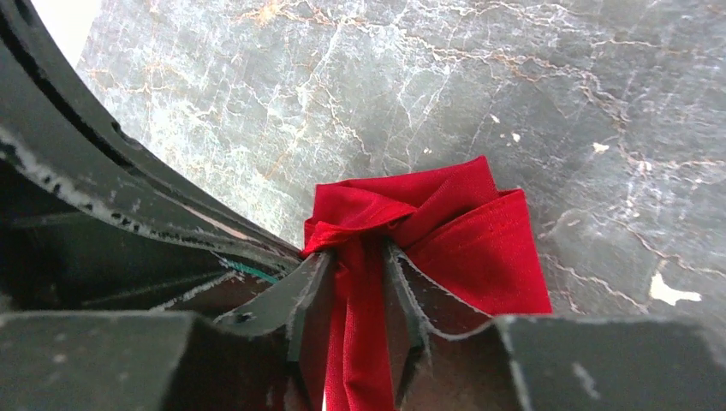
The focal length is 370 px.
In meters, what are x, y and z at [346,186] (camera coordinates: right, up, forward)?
(-0.006, 0.009, 0.157)

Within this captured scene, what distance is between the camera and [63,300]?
0.092m

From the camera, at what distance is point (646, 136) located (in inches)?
4.34

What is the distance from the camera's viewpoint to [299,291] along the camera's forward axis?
9.3 cm

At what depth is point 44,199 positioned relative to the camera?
0.071m

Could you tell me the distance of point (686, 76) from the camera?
0.106 metres

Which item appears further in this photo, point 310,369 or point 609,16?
point 609,16

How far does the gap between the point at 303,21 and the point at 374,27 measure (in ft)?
0.166

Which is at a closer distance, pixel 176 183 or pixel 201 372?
pixel 201 372

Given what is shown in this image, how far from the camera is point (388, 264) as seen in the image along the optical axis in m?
0.121

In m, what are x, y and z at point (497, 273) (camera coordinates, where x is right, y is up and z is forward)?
(0.046, -0.022, 0.124)

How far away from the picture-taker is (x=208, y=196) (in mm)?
116

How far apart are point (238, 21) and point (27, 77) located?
0.638 feet

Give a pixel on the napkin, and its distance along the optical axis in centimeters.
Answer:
(479, 239), 12.6 centimeters

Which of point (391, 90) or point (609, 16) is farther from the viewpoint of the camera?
point (391, 90)

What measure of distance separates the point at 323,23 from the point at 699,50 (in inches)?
6.08

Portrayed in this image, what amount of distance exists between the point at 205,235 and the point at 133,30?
328 millimetres

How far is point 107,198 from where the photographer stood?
74 millimetres
